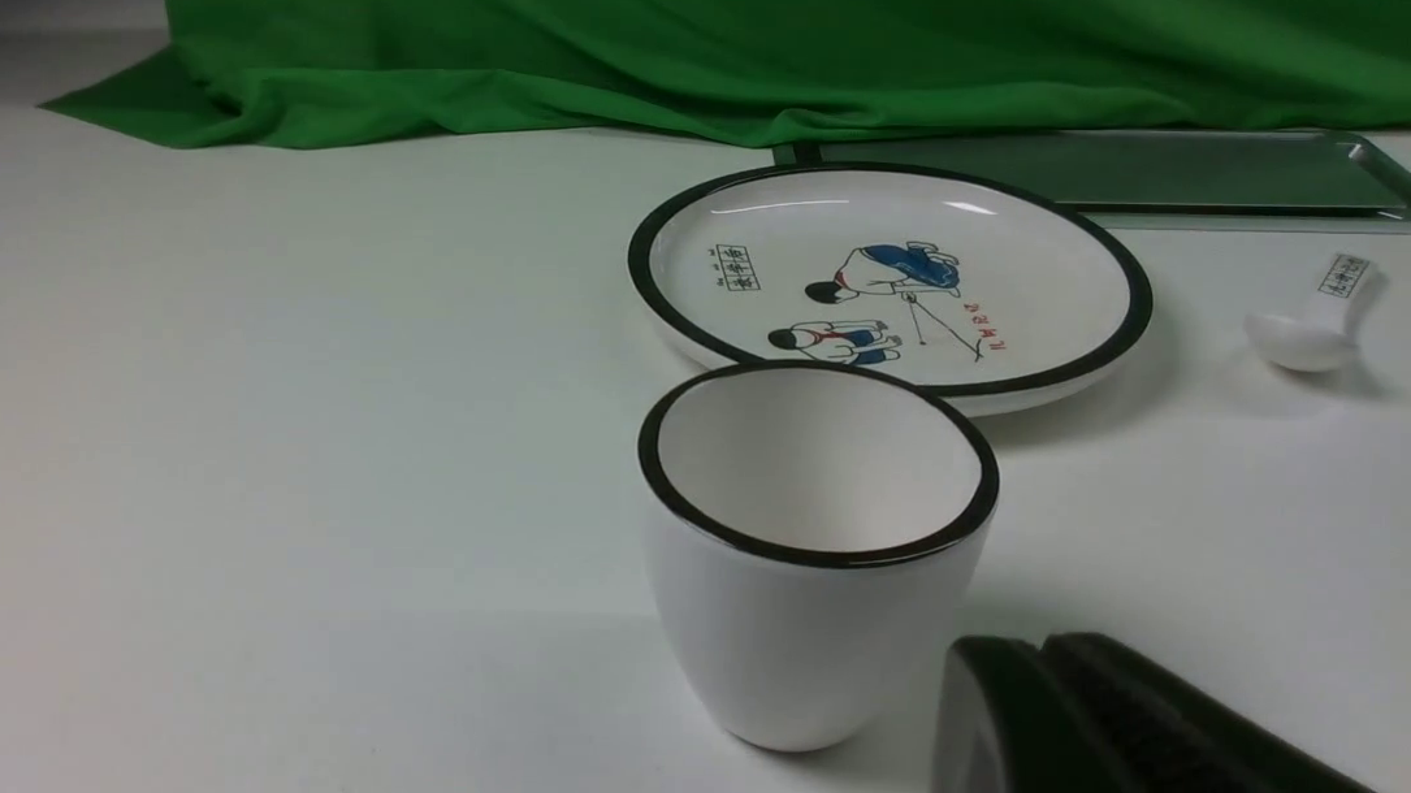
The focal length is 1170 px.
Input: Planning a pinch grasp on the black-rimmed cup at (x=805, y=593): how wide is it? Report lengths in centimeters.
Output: 7.1
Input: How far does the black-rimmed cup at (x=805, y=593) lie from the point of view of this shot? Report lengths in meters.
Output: 0.230
